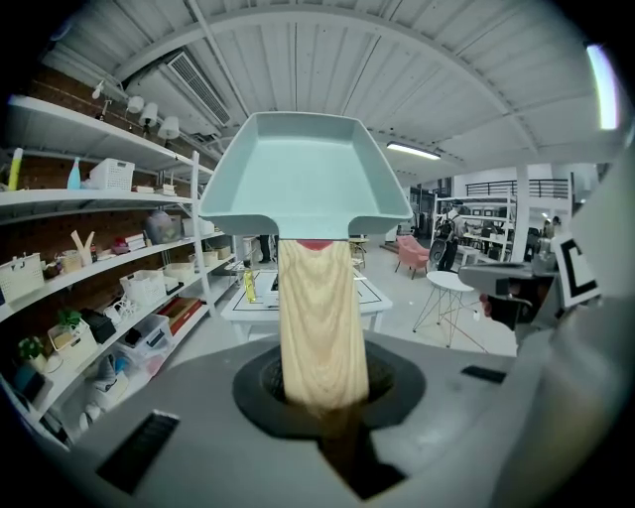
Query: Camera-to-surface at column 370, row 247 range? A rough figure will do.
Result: approx. 6.2 m
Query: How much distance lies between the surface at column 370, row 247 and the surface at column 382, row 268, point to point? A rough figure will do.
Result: approx. 2.7 m
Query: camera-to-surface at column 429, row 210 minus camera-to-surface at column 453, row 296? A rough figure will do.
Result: approx. 3.7 m
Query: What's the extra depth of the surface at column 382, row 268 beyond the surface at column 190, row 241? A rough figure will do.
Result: approx. 2.3 m
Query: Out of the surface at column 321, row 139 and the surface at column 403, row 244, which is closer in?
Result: the surface at column 321, row 139
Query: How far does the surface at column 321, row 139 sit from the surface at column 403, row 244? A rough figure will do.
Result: approx. 3.5 m
